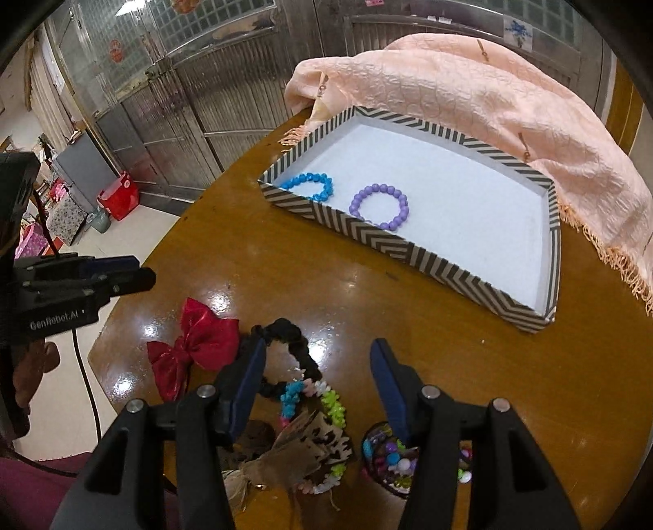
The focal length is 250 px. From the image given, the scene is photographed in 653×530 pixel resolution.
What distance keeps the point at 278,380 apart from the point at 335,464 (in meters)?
0.082

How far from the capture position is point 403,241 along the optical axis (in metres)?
0.194

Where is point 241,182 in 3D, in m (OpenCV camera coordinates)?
(-0.108, -0.140, 0.335)

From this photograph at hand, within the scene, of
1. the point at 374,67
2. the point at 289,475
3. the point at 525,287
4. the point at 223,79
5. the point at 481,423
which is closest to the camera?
the point at 481,423

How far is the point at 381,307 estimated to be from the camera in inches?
8.15

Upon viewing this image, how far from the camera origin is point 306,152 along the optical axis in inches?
12.03

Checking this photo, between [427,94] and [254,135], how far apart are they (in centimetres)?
86.6

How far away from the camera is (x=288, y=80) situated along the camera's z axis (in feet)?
2.106

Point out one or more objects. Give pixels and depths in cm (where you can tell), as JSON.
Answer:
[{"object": "striped tray", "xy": [369, 235], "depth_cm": 21.8}, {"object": "black scrunchie", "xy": [286, 351], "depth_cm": 20.1}, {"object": "red bow", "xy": [192, 347], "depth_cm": 19.7}, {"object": "blue bead bracelet", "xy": [310, 186]}, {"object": "leopard-print bow", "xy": [310, 449], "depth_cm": 12.7}, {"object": "purple bead bracelet", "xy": [380, 206]}]

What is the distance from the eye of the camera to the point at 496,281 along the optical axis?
0.196 metres

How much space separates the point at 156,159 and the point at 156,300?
178.6 cm

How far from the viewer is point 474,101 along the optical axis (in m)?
0.240

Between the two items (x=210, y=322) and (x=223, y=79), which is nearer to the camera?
(x=210, y=322)

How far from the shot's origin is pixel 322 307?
0.216 m

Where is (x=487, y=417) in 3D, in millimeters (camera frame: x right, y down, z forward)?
(58, 47, 60)

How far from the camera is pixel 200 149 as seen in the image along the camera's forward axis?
3.787 ft

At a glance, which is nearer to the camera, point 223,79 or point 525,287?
point 525,287

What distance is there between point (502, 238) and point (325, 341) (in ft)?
0.718
